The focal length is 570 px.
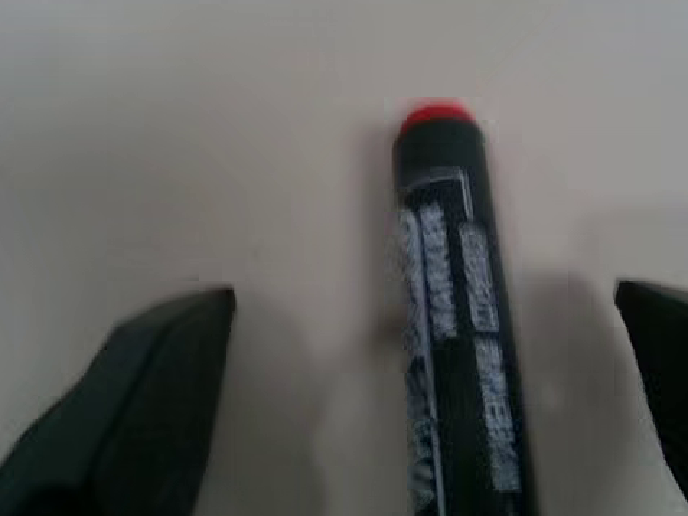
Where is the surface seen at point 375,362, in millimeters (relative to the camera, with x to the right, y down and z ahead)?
(6, 18, 101)

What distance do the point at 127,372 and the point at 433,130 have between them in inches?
2.58

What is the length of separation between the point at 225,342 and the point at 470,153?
0.180ft

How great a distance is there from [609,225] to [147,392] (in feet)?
0.289

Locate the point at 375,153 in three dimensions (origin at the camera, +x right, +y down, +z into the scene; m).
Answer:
(0.007, -0.022, 0.119)

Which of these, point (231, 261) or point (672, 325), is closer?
point (672, 325)

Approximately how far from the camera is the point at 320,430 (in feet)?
0.312

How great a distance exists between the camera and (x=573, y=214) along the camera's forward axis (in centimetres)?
11.0

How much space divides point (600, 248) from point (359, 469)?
61mm

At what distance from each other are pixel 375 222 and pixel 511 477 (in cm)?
5.4

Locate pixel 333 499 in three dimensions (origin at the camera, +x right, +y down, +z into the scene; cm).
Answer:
(-0.2, 3.9, 9.1)

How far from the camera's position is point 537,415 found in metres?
0.096

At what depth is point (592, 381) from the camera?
0.317 feet

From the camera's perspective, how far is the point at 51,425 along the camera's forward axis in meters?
0.061

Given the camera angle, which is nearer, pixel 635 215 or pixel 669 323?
pixel 669 323

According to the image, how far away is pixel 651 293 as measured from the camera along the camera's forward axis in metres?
0.084

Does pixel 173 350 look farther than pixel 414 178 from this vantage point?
No

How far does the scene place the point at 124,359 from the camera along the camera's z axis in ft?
0.226

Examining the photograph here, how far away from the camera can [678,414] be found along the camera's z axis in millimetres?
77

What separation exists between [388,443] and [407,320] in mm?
22

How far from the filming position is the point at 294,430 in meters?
0.095
